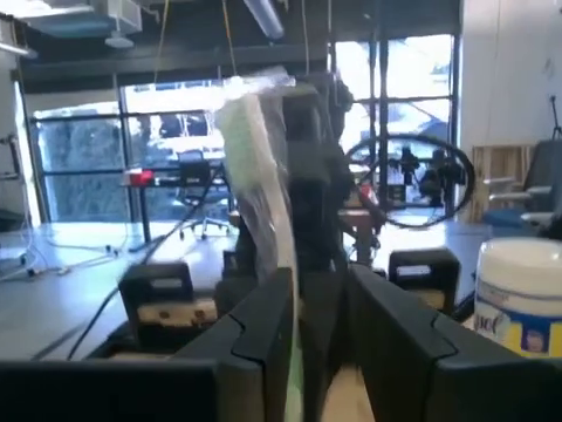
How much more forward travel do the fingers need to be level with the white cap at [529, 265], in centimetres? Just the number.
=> 23.2
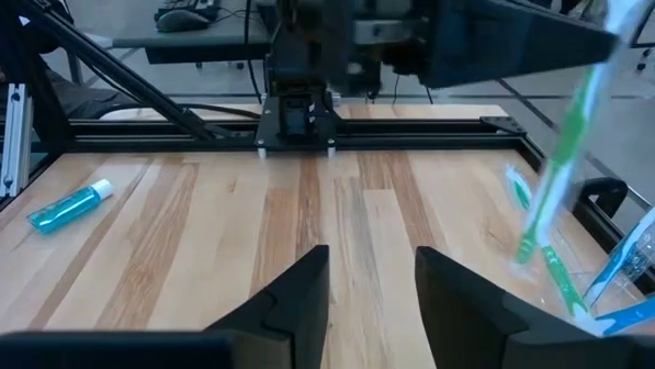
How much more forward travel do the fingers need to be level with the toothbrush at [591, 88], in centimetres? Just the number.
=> 8.1
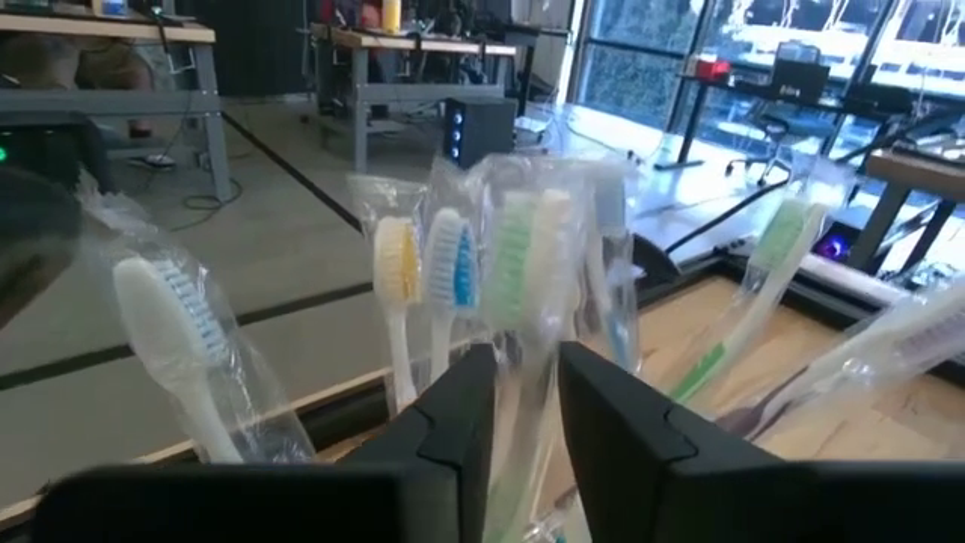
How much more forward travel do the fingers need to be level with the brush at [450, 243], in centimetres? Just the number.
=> 2.9
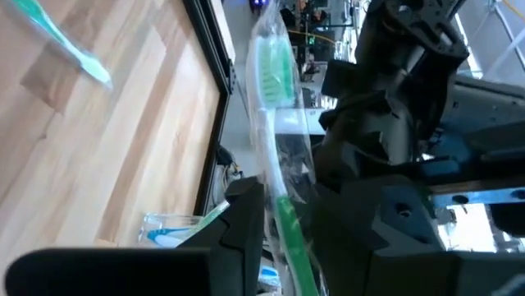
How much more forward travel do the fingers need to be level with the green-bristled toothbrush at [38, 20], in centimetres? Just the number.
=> 13.0
